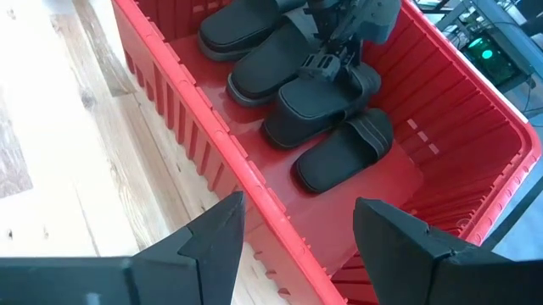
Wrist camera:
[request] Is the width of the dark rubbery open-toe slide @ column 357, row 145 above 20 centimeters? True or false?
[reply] False.
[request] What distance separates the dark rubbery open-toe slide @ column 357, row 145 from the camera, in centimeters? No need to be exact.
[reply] 52
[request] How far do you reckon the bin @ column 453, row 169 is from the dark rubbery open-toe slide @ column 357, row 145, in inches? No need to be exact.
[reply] 7
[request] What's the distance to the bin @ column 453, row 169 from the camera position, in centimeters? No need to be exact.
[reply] 50
